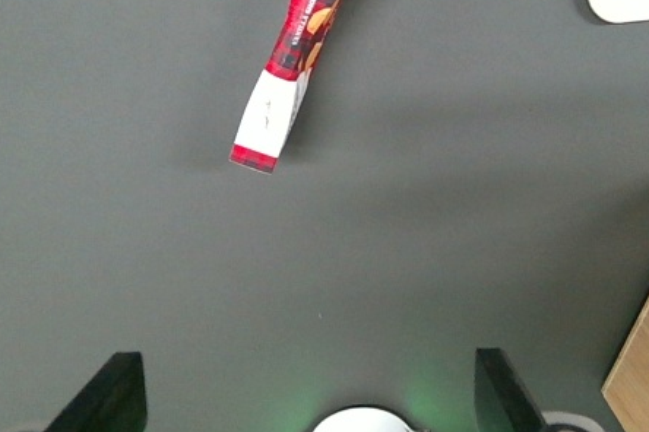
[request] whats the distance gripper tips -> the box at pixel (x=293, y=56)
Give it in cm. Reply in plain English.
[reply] Around 36.4 cm, I'd say.
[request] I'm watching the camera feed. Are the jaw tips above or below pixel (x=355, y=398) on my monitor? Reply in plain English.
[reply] In the photo, the jaw tips are above pixel (x=355, y=398).
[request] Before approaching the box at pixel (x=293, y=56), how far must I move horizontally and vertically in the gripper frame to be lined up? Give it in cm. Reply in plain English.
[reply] Go 3.3 cm left and 9.7 cm up.
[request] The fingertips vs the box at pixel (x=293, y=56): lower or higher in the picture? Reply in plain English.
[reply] The fingertips are lower in the picture.
